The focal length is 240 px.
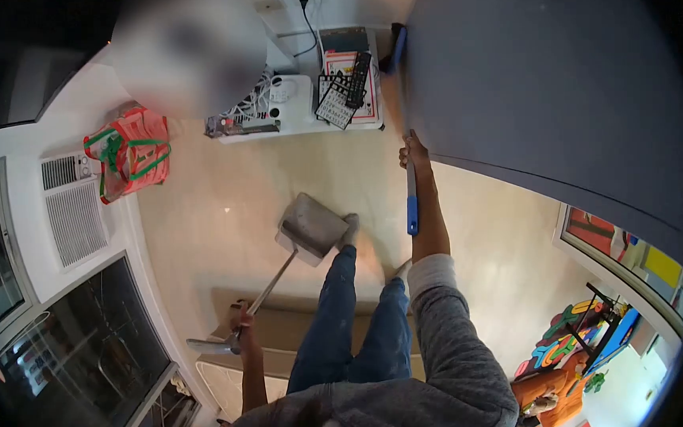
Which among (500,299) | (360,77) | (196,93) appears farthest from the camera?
(500,299)

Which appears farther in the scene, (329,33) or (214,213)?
(214,213)

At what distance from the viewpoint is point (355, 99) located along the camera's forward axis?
0.736 metres

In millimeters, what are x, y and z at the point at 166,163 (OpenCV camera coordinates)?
(-853, -243, 950)

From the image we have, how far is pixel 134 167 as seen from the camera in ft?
2.187

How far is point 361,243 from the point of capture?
3.523ft

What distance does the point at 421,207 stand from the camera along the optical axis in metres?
0.459

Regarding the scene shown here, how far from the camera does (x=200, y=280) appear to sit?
1176mm

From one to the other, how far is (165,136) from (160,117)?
101 mm

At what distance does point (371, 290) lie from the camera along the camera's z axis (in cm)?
109.2

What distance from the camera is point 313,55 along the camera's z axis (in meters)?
0.756

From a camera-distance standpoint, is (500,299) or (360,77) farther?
(500,299)

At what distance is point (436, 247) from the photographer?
1.310 ft

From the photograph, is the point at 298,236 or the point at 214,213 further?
the point at 214,213

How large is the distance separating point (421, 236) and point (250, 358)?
41.6cm

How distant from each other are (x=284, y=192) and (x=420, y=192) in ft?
2.315

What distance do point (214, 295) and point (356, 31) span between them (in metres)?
1.493

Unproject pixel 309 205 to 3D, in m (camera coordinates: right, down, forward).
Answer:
(-0.132, -0.032, 1.020)

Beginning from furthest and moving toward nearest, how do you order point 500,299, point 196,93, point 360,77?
point 500,299, point 196,93, point 360,77

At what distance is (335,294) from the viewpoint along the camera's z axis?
66.9 centimetres

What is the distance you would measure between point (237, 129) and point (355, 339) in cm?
81.9

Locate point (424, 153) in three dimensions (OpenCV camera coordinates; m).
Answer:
(0.189, -0.135, 0.519)

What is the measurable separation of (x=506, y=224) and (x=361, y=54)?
1002 millimetres
